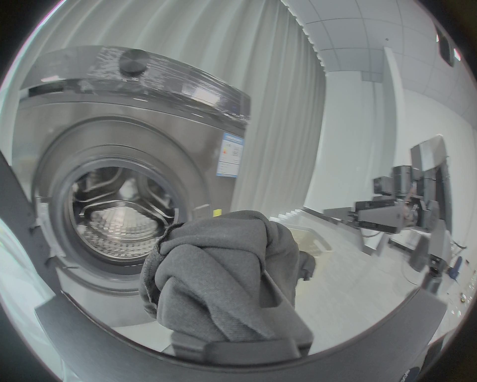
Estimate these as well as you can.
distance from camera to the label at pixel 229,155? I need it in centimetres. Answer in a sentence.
In this image, the depth of the label at pixel 229,155 is roughly 33 cm.

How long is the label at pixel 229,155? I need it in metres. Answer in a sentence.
Physically, the label at pixel 229,155 is about 0.11 m in length.

